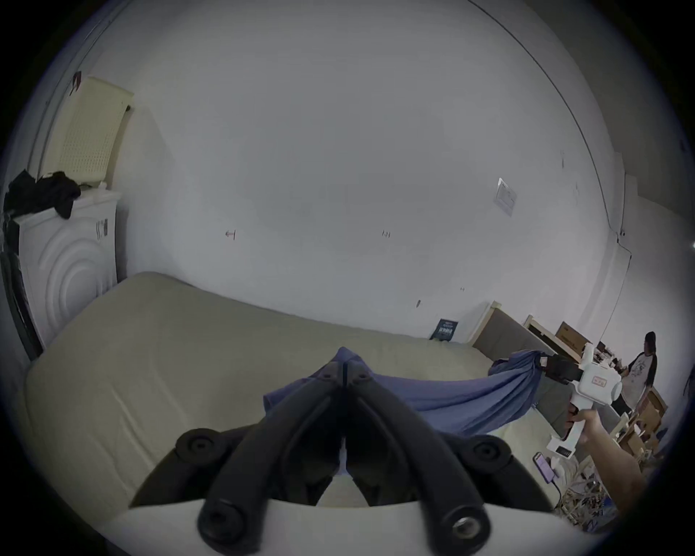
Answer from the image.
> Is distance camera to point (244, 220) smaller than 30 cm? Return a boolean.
false
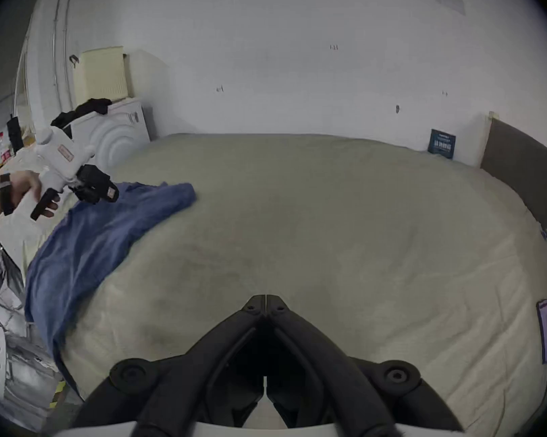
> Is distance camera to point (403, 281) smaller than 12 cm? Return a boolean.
false
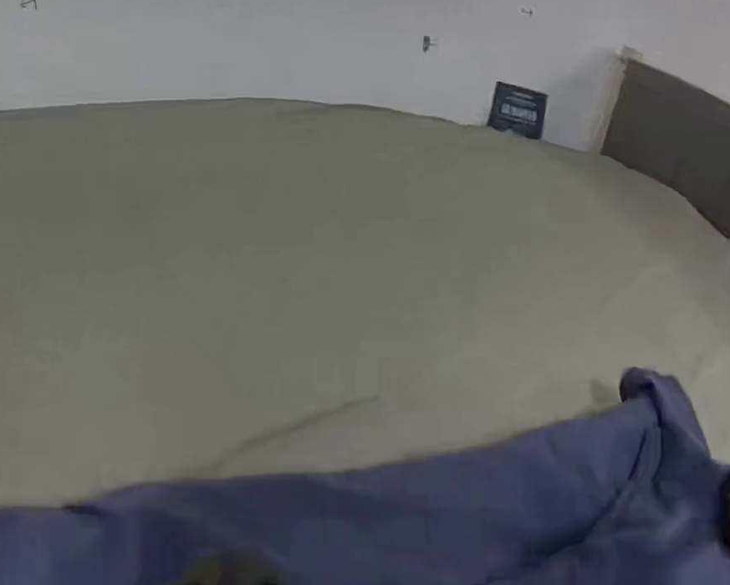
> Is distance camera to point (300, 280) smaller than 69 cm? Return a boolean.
true
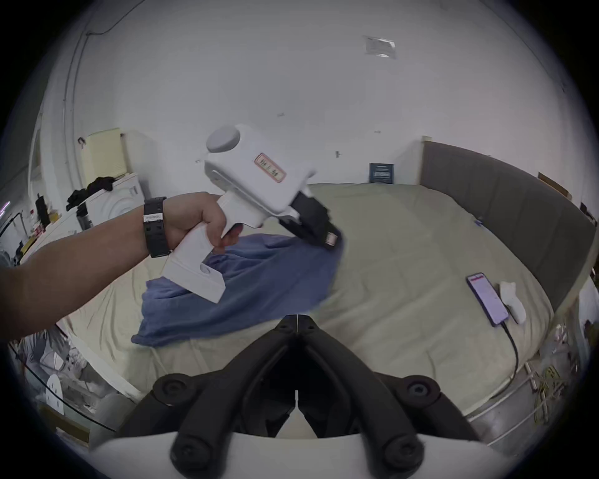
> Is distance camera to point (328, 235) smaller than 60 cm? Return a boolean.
true
